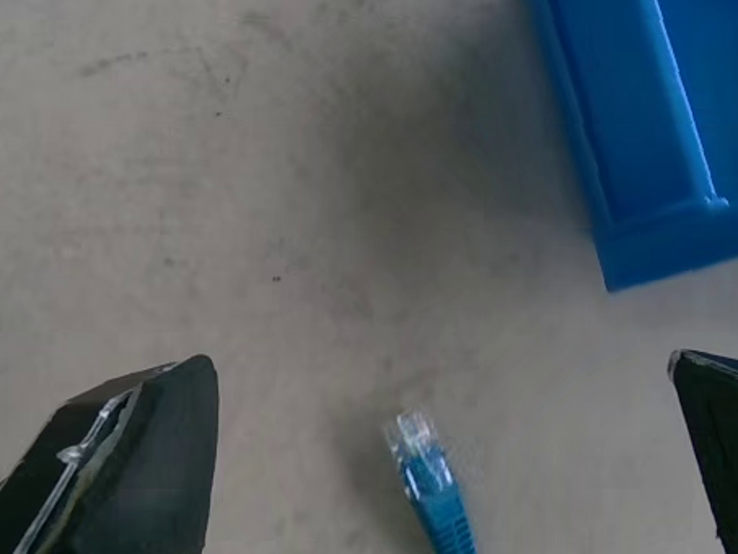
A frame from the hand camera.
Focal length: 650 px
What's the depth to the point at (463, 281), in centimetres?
Approximately 18.9 centimetres
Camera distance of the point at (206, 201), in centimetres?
Approximately 18.8 centimetres
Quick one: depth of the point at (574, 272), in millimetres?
Approximately 192 millimetres
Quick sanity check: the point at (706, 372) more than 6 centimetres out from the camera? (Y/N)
Y
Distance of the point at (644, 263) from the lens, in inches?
Approximately 6.3 inches
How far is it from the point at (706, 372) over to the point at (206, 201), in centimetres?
Approximately 14.1 centimetres
